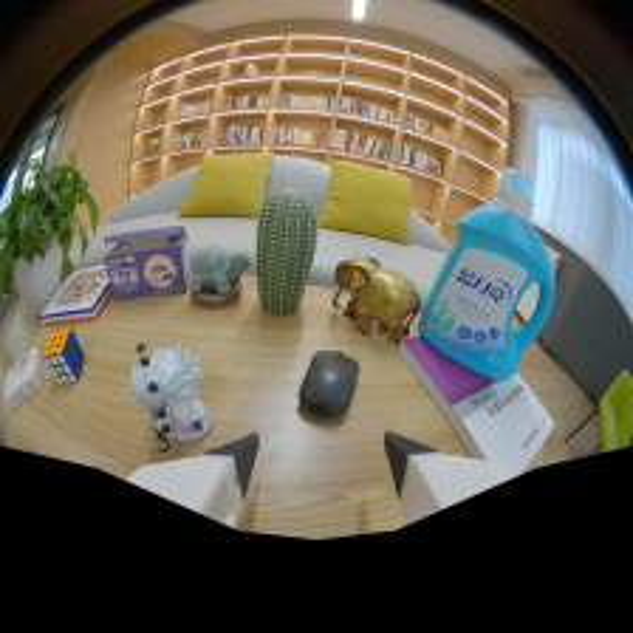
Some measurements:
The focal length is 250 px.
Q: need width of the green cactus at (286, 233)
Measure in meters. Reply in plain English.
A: Side to side, the width of the green cactus at (286, 233) is about 0.071 m.
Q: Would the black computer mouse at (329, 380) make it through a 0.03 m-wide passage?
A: nope
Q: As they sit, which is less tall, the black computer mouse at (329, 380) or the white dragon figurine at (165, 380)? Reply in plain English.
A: Of the black computer mouse at (329, 380) and the white dragon figurine at (165, 380), the black computer mouse is less tall.
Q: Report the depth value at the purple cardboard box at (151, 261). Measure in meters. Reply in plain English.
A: The range from the camera to the purple cardboard box at (151, 261) is 0.339 m.
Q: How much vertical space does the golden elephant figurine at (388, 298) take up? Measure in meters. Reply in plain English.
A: The golden elephant figurine at (388, 298) rises 0.098 m from the table.
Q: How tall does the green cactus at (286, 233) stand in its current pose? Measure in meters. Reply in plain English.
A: As it sits, the green cactus at (286, 233) is 0.171 m tall.
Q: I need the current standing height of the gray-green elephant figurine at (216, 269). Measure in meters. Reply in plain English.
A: In this pose, the height of the gray-green elephant figurine at (216, 269) is 0.074 m.
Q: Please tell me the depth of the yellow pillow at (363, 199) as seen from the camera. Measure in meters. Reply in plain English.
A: The image puts the yellow pillow at (363, 199) at a depth of 0.987 m.
